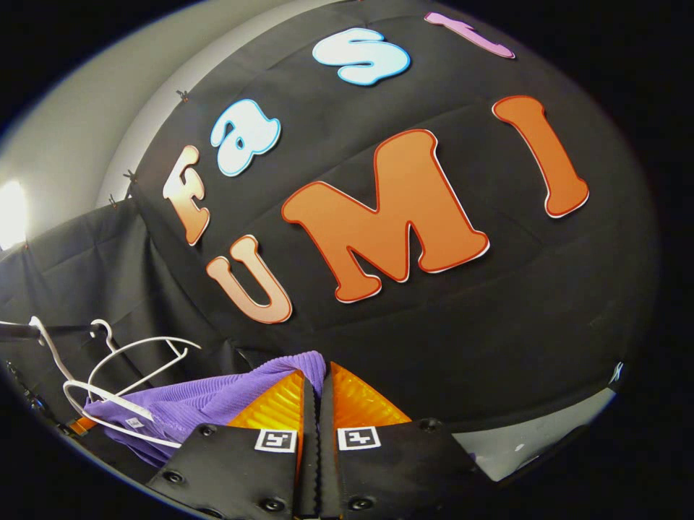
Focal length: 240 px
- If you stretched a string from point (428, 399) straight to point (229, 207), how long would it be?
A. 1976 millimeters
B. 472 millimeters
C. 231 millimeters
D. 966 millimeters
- D. 966 millimeters
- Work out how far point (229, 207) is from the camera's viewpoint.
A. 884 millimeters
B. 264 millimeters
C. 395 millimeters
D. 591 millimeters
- D. 591 millimeters
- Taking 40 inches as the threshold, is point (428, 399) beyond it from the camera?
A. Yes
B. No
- B. No
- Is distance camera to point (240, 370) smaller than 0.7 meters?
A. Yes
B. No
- B. No
